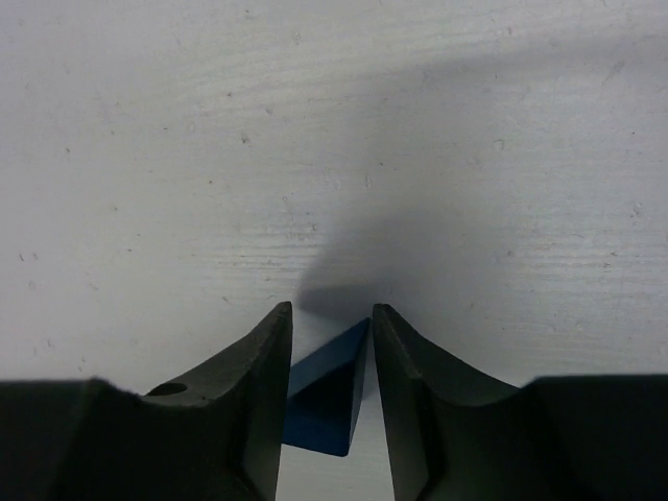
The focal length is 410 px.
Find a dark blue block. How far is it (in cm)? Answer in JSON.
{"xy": [326, 385], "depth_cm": 13.6}
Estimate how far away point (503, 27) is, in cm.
10.6
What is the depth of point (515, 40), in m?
0.106
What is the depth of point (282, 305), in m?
0.143
